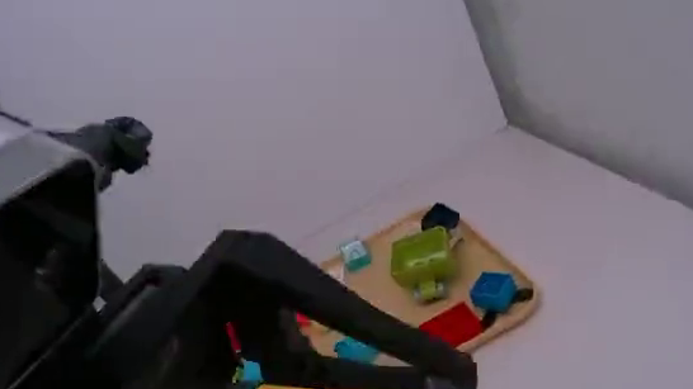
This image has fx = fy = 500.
checking depth order, the blue brick near (494, 289) or the wooden tray nearer the camera?
The blue brick is nearer.
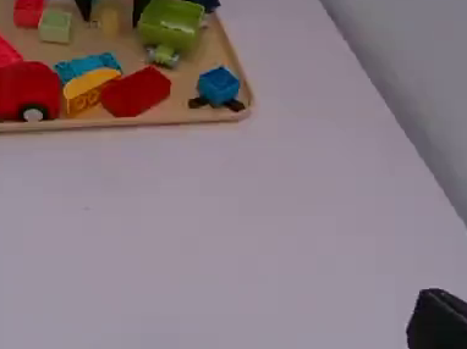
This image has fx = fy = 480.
checking depth order, the green block near (55, 22) or the yellow block near (83, 89) nearer the camera?
The yellow block is nearer.
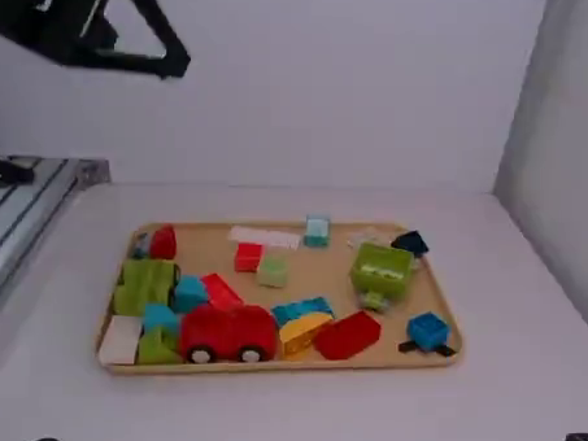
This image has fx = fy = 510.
checking depth order, the wooden tray or the red car nearer the camera?
The red car is nearer.
